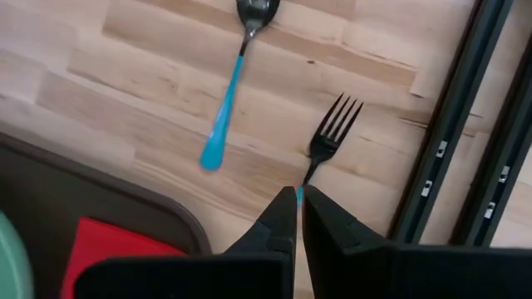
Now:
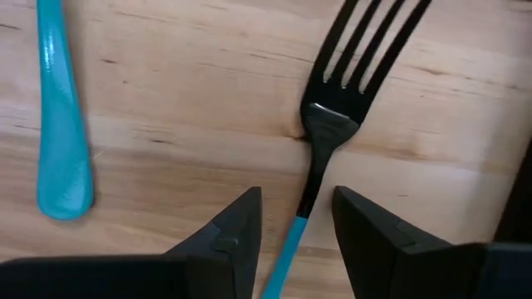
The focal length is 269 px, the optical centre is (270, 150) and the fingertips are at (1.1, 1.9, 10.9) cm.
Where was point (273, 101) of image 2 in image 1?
[300, 139]
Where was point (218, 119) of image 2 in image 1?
[277, 141]
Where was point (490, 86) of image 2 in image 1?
[390, 149]
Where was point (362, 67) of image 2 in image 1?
[335, 132]
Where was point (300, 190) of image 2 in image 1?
[303, 177]
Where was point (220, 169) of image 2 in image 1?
[273, 162]
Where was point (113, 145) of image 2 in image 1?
[234, 144]
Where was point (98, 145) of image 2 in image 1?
[228, 142]
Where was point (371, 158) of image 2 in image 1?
[336, 170]
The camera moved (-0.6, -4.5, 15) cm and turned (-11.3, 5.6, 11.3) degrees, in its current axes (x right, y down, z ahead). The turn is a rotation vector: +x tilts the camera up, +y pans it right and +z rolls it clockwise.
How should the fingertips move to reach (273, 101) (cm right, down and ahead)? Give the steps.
Match in image 1: (300, 139)
Lens distortion: small
With the camera's turn undone = (300, 139) rotated by (11.3, -5.6, -11.3) degrees = (266, 82)
Disparity in y = 82 - 101 = -19 px
Pixels from centre = 82 - 150 = -68 px
Depth = (focal length * move down - pixels from centre * move ahead) / disparity = (269 * (-4.5) - (-68) * 15) / (-19) = (-1210.5 - (-1020)) / (-19) = -190.5 / (-19) = 10.0 cm
Right of the camera = (x - centre x) * depth / focal length = (273 - 270) * 10.0 / 269 = 0.1 cm
Down from the camera = (y - centre y) * depth / focal length = (101 - 150) * 10.0 / 269 = -1.8 cm
From the fingertips = (right, down, depth) - fingertips = (0.1, -1.8, 10.0) - (1.1, 1.9, 10.9) = (-1.0, -3.7, -0.9) cm
Would the fingertips close on that exact spot? no
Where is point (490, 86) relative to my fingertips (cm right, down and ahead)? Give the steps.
Match in image 1: (390, 149)
Lens distortion: small
With the camera's turn undone = (390, 149) rotated by (11.3, -5.6, -11.3) degrees = (355, 76)
Disparity in x = 355 - 490 = -135 px
Pixels from centre = 355 - 270 = 85 px
Depth = (focal length * move right - pixels from centre * move ahead) / disparity = (269 * (-0.6) - 85 * 15) / (-135) = (-161.4 - 1275) / (-135) = -1436.4 / (-135) = 10.6 cm
Right of the camera ≈ 8.8 cm
Down from the camera ≈ -2.6 cm
From the fingertips = (right, down, depth) - fingertips = (8.8, -2.6, 10.6) - (1.1, 1.9, 10.9) = (7.7, -4.5, -0.3) cm
Would the fingertips close on that exact spot? no
